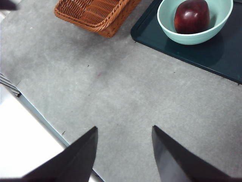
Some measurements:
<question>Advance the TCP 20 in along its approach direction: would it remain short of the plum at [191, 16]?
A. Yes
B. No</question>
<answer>B</answer>
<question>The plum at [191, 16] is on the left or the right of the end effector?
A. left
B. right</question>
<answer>B</answer>
